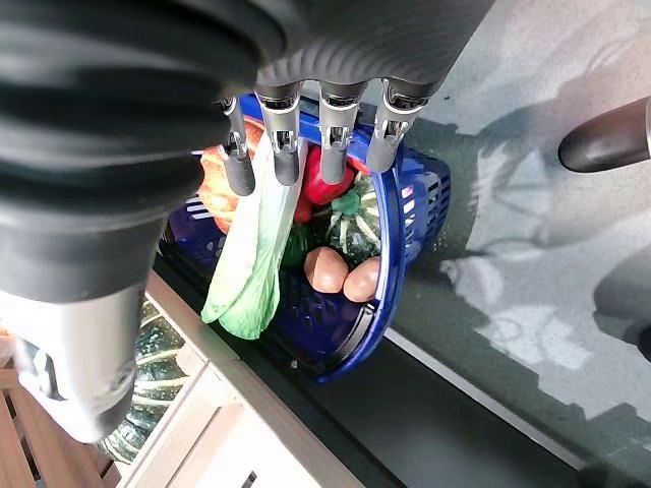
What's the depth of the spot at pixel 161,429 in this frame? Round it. 0.40 meters.
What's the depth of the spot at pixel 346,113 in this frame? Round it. 0.14 meters.
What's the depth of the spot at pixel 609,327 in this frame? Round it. 0.55 meters.
